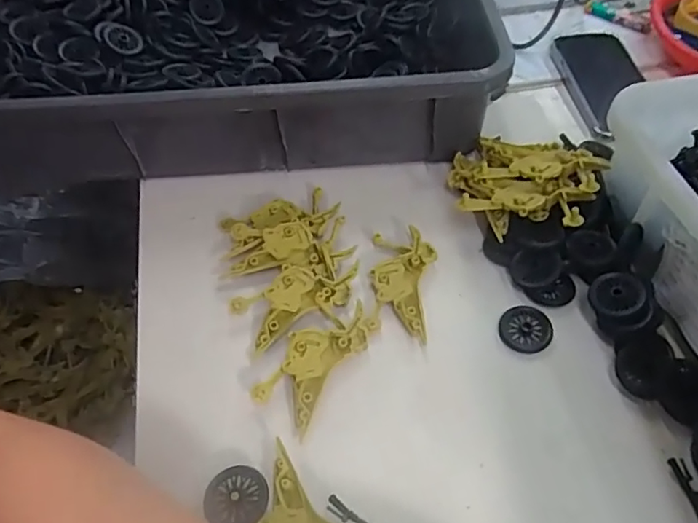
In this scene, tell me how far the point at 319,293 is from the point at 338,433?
10.5cm

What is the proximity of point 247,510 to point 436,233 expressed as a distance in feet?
0.858

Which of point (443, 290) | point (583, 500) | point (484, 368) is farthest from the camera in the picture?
point (443, 290)

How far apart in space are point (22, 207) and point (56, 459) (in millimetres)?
511

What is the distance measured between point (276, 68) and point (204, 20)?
166 millimetres

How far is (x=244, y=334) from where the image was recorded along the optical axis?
0.422 metres

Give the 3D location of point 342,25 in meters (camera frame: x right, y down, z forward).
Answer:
(-0.007, -0.267, 0.655)

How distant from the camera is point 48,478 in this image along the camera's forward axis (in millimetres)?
277

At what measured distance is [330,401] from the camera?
38.1cm

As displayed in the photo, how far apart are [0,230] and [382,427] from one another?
583 mm

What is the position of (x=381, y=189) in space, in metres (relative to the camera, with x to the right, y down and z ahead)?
(0.029, -0.065, 0.515)

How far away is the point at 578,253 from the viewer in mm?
435

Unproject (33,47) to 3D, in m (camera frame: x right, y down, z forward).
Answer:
(-0.296, -0.200, 0.547)

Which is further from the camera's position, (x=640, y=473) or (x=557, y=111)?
(x=557, y=111)

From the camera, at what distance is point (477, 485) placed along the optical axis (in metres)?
0.352

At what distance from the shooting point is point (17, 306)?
833mm

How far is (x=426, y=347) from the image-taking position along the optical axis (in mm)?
406

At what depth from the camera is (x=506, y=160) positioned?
472mm

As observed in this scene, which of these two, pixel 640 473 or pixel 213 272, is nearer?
pixel 640 473

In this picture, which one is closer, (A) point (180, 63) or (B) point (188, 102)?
(B) point (188, 102)

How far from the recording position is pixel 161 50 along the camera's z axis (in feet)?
1.878

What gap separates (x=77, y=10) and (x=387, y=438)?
51.4 cm

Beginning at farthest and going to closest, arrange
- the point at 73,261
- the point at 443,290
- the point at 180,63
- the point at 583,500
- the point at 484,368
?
1. the point at 73,261
2. the point at 180,63
3. the point at 443,290
4. the point at 484,368
5. the point at 583,500
